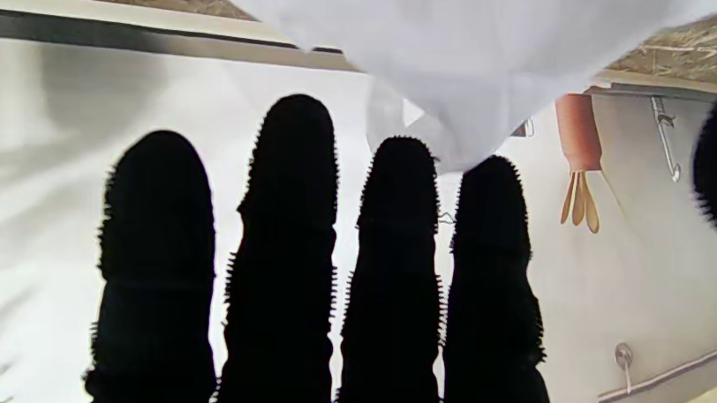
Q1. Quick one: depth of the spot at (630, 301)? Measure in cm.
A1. Approximately 59.7 cm.

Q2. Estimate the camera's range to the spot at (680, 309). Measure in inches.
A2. Approximately 25.0 in.

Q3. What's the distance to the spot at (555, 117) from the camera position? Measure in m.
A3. Approximately 0.598 m.

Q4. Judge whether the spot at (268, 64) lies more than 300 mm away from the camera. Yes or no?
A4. Yes.

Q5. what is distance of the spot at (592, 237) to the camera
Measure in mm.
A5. Approximately 589 mm.

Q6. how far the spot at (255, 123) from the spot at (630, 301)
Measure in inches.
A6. Approximately 20.0 in.

